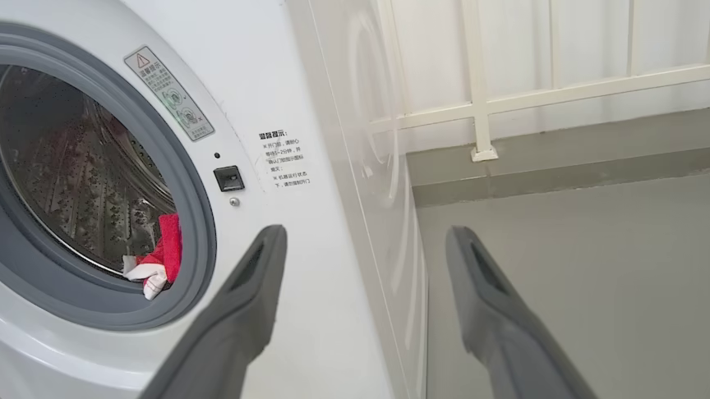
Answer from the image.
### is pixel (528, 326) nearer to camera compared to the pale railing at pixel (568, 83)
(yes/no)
Yes

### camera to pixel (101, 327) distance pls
About 18.3 inches

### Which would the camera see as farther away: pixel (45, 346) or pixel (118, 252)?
Pixel (118, 252)

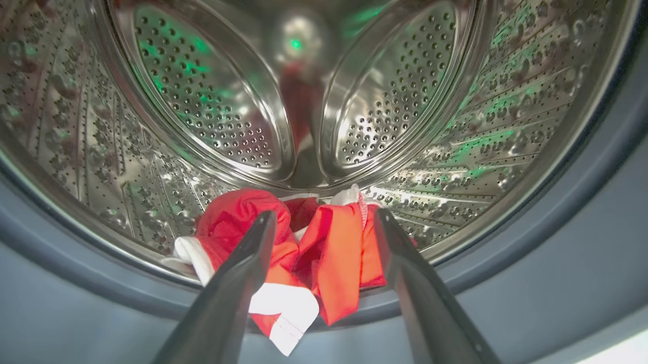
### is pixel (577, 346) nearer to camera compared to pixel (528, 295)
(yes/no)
Yes

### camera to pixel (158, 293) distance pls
About 6.7 inches

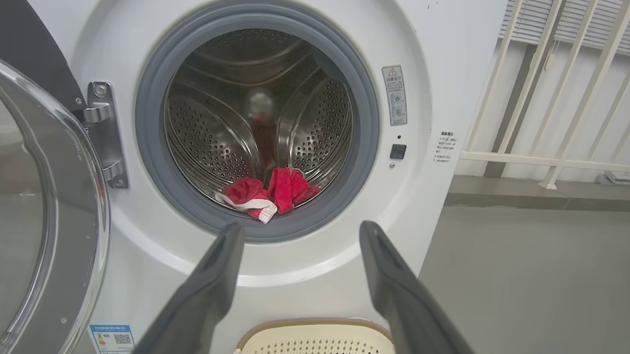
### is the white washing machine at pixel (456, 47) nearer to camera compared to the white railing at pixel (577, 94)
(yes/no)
Yes

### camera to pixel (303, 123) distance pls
About 27.8 inches

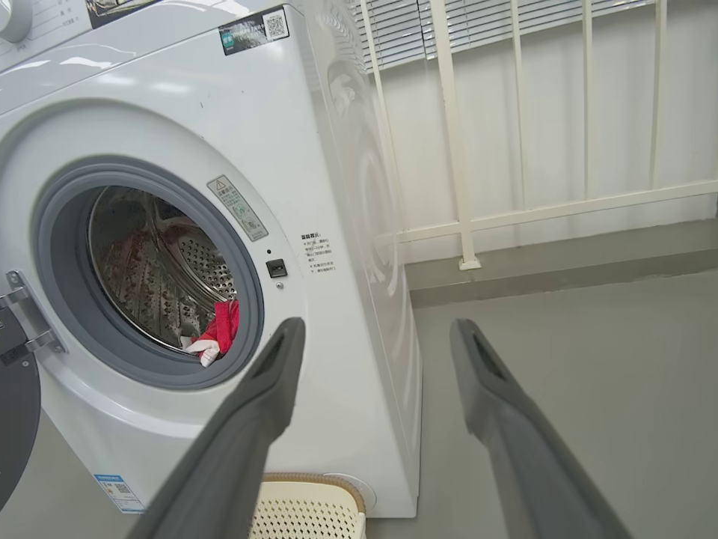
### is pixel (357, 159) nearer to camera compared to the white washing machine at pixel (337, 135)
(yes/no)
No

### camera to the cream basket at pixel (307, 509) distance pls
About 20.8 inches

